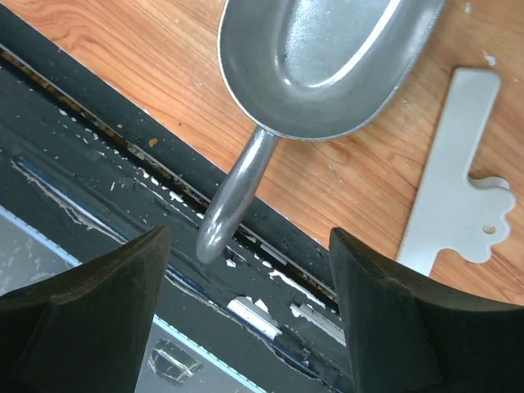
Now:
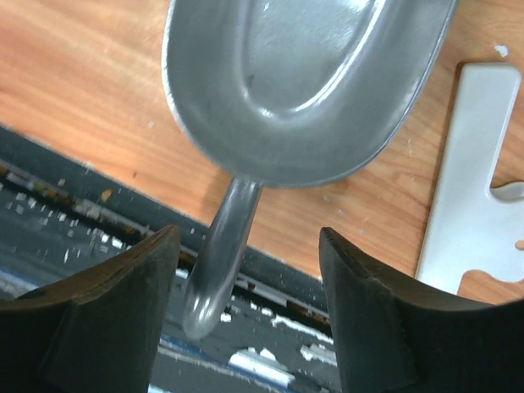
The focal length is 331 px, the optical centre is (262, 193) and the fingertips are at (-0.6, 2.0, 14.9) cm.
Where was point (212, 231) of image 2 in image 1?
[231, 173]
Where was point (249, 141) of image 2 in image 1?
[273, 102]
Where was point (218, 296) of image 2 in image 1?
[228, 224]
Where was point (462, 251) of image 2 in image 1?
[439, 231]
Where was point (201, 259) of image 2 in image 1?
[220, 194]
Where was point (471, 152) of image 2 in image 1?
[455, 142]
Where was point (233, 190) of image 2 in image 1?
[254, 139]
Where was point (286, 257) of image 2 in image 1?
[291, 216]
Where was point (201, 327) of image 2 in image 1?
[209, 251]
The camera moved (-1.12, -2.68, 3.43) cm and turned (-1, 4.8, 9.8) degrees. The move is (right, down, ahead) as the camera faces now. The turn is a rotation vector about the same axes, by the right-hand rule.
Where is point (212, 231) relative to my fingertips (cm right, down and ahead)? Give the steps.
Same point in image 1: (231, 173)
Lens distortion: small
Corrected for the turn = (231, 173) rotated by (1, -4.8, -9.8) degrees = (199, 175)
Disparity in y = 175 - 231 = -56 px
Pixels from centre = 175 - 193 = -18 px
Depth = (focal length × move down - pixels from centre × move ahead) / disparity = (331 × (-2.68) - (-18) × 3.43) / (-56) = (-887.08 - (-61.74)) / (-56) = -825.34 / (-56) = 14.7 cm
Right of the camera = (x - centre x) × depth / focal length = (212 - 262) × 14.7 / 331 = -2.2 cm
Down from the camera = (y - centre y) × depth / focal length = (231 - 193) × 14.7 / 331 = 1.7 cm
From the fingertips = (right, down, depth) - fingertips = (-2.2, 1.7, 14.7) - (-0.6, 2.0, 14.9) = (-1.6, -0.3, -0.2) cm
Between the fingers? yes
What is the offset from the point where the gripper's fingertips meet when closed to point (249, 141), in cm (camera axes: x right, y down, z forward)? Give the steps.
Same point in image 1: (273, 102)
Lens distortion: small
Corrected for the turn = (273, 102) rotated by (1, -4.8, -9.8) degrees = (229, 97)
Disparity in y = 97 - 141 = -44 px
Pixels from centre = 97 - 193 = -96 px
Depth = (focal length × move down - pixels from centre × move ahead) / disparity = (331 × (-2.68) - (-96) × 3.43) / (-44) = (-887.08 - (-329.28)) / (-44) = -557.8 / (-44) = 12.7 cm
Right of the camera = (x - centre x) × depth / focal length = (249 - 262) × 12.7 / 331 = -0.5 cm
Down from the camera = (y - centre y) × depth / focal length = (141 - 193) × 12.7 / 331 = -2.0 cm
From the fingertips = (right, down, depth) - fingertips = (-0.5, -2.0, 12.7) - (-0.6, 2.0, 14.9) = (0.1, -4.0, -2.2) cm
Between the fingers? no
